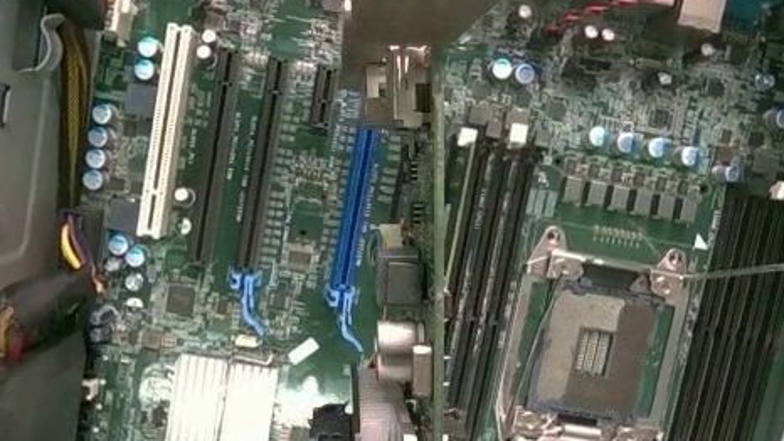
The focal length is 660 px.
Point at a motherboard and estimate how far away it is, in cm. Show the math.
Pixel: (628, 154)
Opposite edges: (105, 230), (781, 261)
Size in the image = sqrt((781 - 105)^2 + (261 - 230)^2) = 677 px
Real size ≈ 29.4 cm
Depth = focal length * real size / size in the image = 660 * 29.4 / 677 = 28.7 cm
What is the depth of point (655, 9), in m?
0.26
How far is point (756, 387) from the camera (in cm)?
29.4
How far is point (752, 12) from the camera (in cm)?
27.7
